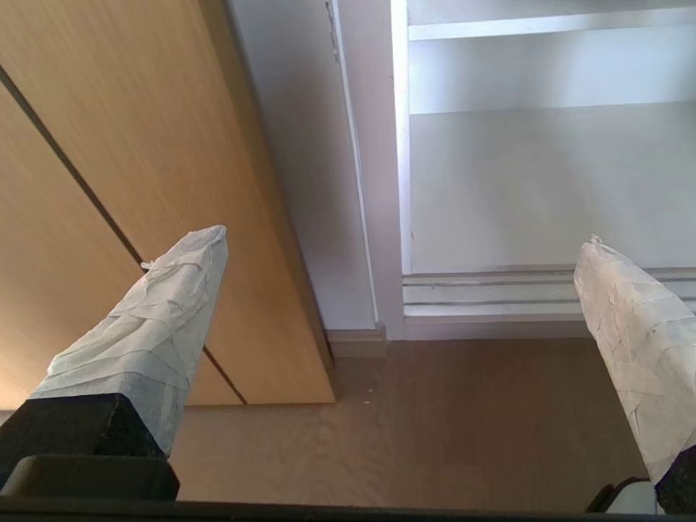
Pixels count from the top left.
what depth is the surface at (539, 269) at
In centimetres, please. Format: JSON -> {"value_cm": 84.2}
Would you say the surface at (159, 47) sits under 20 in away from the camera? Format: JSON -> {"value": true}
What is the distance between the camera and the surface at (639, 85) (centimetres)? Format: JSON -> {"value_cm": 101.4}
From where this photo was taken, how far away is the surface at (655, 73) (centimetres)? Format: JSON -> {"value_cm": 98.7}
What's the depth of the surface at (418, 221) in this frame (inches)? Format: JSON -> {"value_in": 36.1}
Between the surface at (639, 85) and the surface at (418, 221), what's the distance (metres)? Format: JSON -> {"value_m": 0.598}
